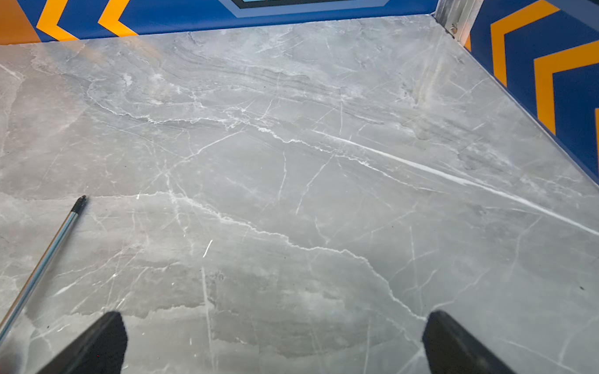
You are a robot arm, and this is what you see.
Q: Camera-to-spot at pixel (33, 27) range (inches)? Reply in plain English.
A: It's about 14.1 inches away.
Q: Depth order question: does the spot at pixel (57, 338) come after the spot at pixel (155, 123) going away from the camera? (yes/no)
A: No
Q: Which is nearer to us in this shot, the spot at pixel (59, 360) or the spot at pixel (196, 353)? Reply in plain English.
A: The spot at pixel (59, 360) is the nearer one.
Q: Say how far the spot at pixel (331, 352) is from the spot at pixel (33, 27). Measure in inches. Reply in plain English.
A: About 20.0 inches, straight-line.
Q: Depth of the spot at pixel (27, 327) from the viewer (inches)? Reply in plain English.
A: Approximately 6.4 inches.
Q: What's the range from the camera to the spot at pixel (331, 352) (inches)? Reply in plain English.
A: That's 6.4 inches.
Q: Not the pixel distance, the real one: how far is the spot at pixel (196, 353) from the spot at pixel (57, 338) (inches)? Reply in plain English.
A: 3.1 inches or so.
